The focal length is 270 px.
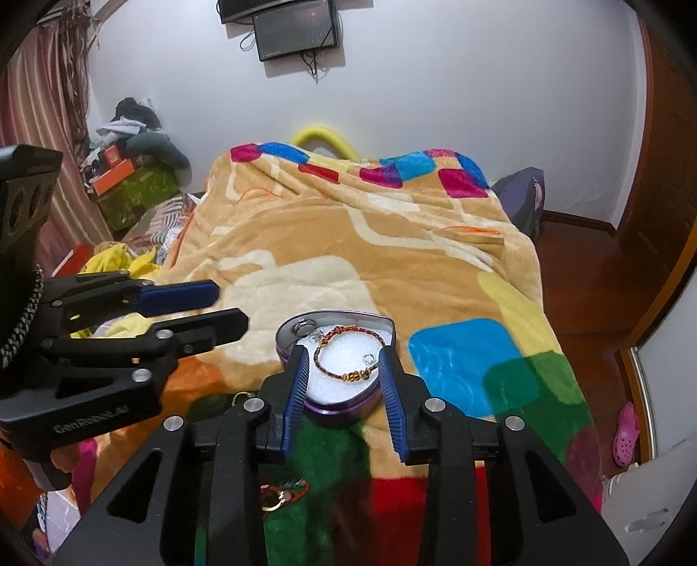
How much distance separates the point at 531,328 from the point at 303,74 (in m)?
1.420

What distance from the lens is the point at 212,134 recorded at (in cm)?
130.3

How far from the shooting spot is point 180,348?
10.2cm

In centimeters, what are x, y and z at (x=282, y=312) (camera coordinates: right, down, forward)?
(-6.2, 2.6, 28.6)

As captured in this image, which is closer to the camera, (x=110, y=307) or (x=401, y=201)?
(x=110, y=307)

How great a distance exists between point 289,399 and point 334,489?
0.395 ft

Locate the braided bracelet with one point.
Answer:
(349, 353)

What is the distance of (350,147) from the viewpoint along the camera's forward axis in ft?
4.225

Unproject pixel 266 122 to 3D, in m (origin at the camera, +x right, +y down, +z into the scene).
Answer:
(-0.401, -0.907, 1.239)

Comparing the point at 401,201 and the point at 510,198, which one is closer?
the point at 401,201

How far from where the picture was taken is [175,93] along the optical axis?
3.578 feet

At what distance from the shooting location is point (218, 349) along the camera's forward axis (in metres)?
0.243

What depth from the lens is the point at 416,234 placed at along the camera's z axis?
1.178ft

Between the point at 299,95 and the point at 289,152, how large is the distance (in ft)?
2.406

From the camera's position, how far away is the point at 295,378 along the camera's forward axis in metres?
0.095

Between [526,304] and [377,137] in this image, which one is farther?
[377,137]

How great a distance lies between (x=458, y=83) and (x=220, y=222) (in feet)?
4.105

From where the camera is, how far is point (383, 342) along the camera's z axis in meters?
0.221
